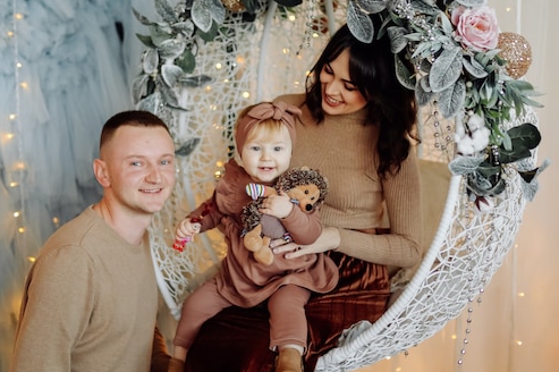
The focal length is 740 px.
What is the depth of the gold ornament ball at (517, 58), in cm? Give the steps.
Opposite edges: (504, 31), (523, 77)
Actual span ≈ 11.7 cm
Span in the image = √((523 − 504)² + (77 − 31)²) = 50 px
Distance = focal length × actual span ÷ span in the image = 740 × 11.7 ÷ 50 = 173.2 cm
